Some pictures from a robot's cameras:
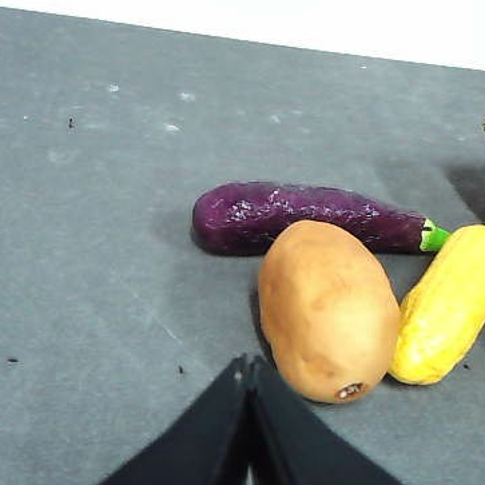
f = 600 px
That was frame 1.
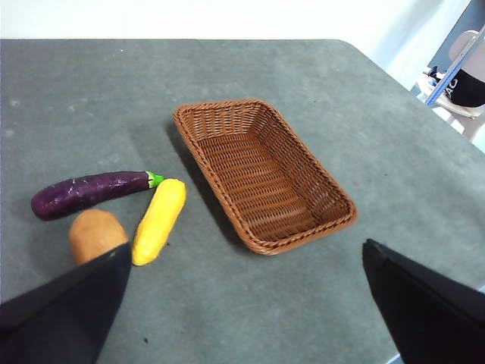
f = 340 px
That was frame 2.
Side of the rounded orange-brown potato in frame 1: right.
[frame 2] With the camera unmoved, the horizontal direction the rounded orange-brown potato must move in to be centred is right.
